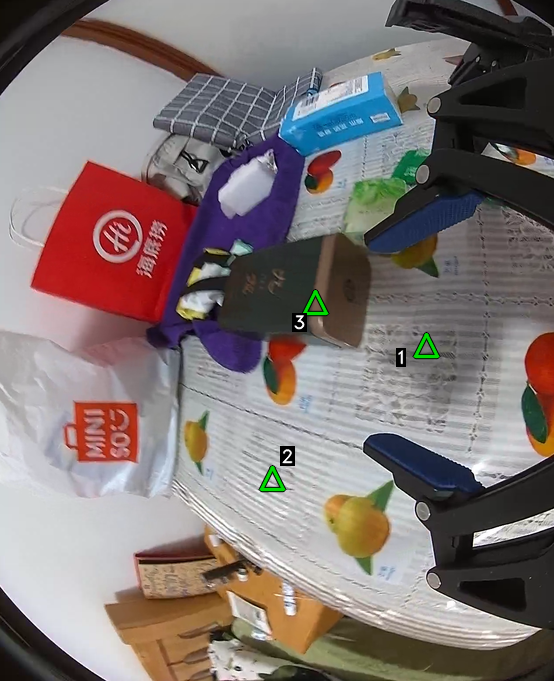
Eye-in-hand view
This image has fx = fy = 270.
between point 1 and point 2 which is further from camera point 2
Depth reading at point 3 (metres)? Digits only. 0.179
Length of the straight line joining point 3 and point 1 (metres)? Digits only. 0.089
